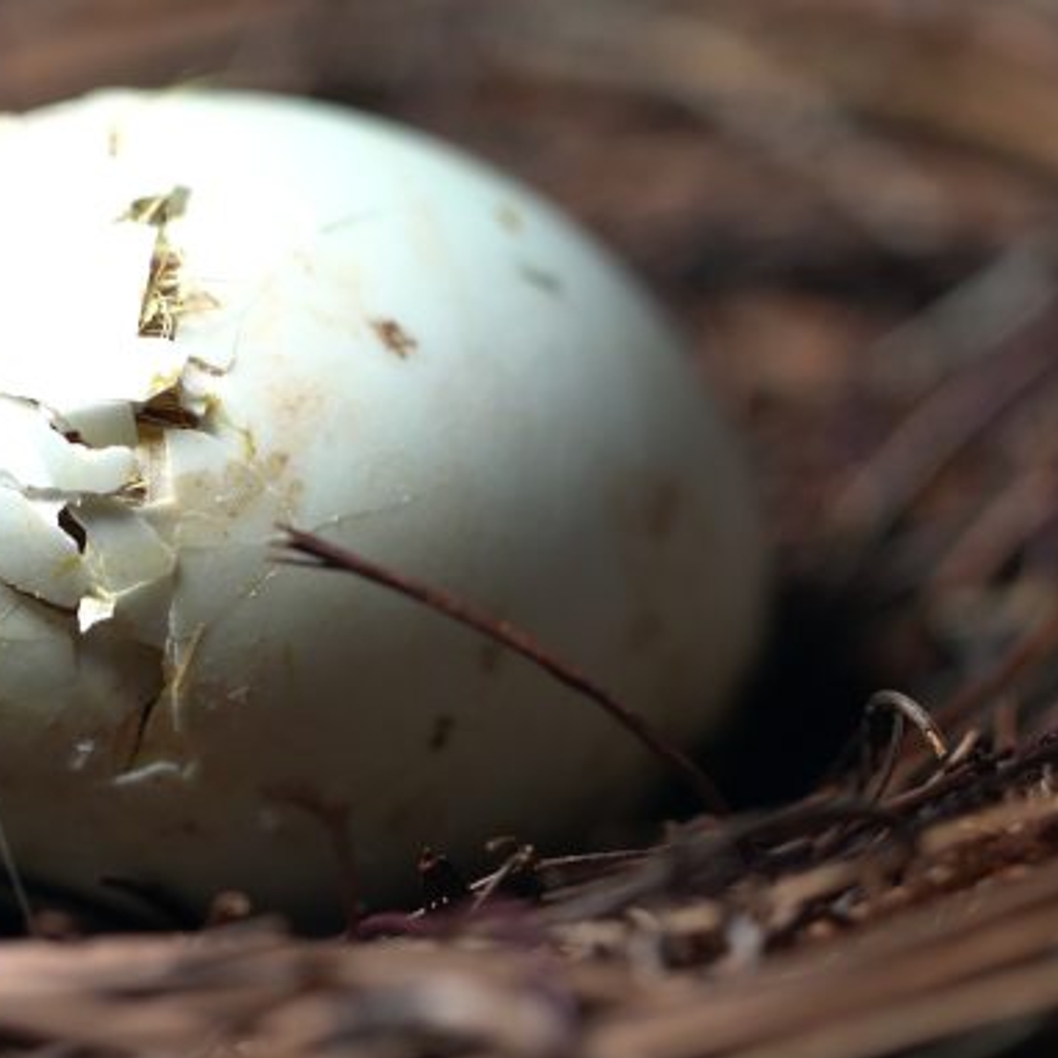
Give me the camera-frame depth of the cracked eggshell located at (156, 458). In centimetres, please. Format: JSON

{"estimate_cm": 17.2}

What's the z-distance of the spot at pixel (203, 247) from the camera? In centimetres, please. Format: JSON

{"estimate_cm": 17.8}

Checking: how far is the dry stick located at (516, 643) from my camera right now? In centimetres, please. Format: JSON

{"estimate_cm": 17.3}

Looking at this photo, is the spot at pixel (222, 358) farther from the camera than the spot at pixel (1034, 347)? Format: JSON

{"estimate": false}

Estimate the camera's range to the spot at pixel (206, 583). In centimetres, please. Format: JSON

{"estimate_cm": 17.2}

